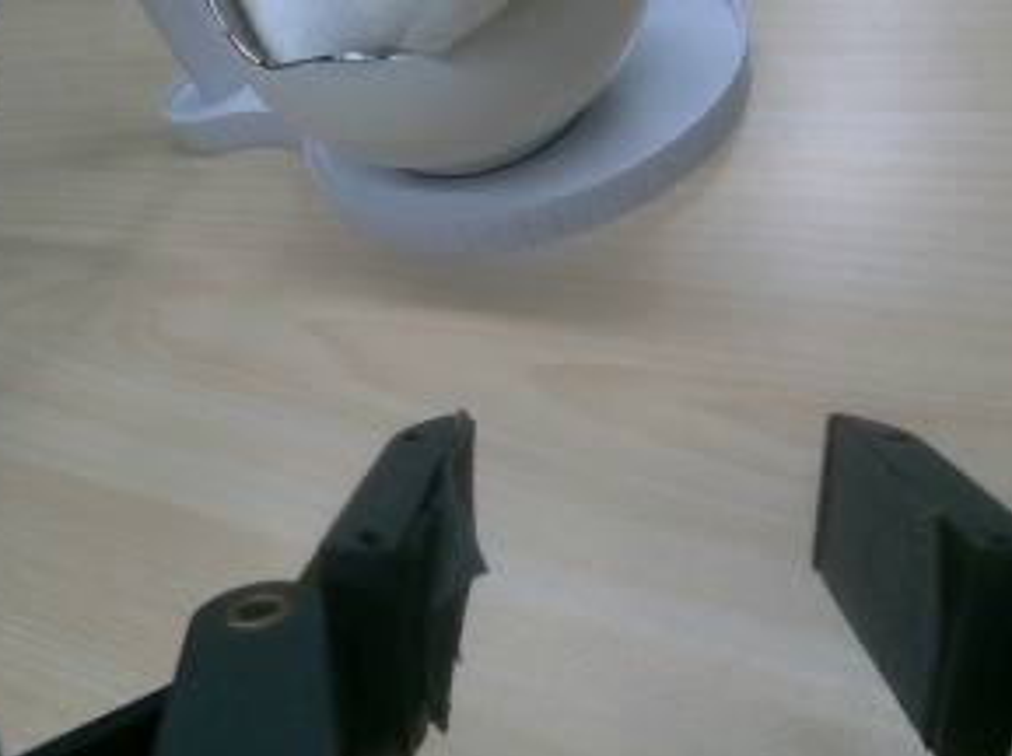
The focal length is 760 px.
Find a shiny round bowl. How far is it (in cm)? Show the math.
Position in the image: (449, 113)
Edges: (250, 87), (604, 87)
Apparent span = 604 - 250 = 354 px
Real span: about 10.1 cm
Distance = focal length * real span / apparent span = 760 * 10.1 / 354 = 21.7 cm
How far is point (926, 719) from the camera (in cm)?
7.7
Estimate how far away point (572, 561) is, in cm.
17.4
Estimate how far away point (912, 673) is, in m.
0.080
